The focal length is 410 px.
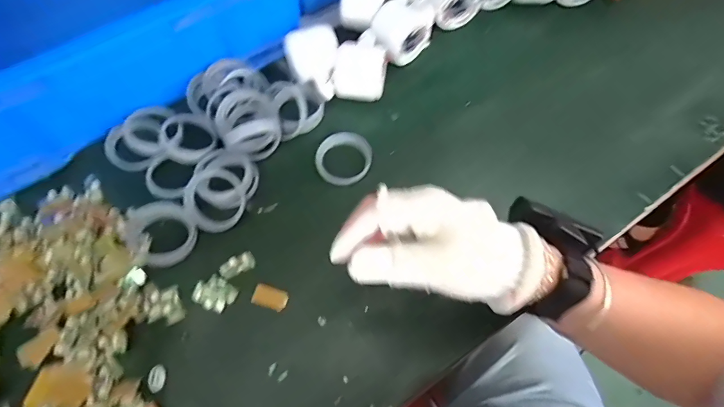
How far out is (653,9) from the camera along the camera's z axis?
1.763 ft

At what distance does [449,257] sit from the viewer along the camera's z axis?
0.911 ft

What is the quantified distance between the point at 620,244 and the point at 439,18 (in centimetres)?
78.0

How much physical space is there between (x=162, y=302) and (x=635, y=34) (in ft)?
2.134

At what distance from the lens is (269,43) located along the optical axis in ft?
1.586

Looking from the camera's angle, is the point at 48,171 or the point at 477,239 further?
the point at 48,171

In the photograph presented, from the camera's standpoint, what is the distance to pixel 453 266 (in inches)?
10.91

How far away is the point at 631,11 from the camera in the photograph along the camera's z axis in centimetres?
53.7

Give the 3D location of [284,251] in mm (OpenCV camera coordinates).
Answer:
(-77, 49, 406)

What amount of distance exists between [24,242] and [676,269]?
3.744 feet

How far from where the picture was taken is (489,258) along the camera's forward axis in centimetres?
27.9

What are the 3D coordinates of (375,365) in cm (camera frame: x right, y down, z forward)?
(1.2, 14.2, 35.6)

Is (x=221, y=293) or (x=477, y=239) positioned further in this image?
(x=221, y=293)

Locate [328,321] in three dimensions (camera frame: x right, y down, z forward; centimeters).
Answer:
(-3.0, 10.9, 37.4)

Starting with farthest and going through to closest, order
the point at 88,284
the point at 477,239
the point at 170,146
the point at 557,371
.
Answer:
1. the point at 557,371
2. the point at 170,146
3. the point at 88,284
4. the point at 477,239

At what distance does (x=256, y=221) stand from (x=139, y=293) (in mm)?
124

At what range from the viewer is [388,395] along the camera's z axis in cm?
34.4

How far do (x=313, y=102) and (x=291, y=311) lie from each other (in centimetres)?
24.4

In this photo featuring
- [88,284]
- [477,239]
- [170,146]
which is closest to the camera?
[477,239]

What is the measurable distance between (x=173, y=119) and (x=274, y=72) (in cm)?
13.4

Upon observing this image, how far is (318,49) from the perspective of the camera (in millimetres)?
463

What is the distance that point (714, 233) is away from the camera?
0.800 metres
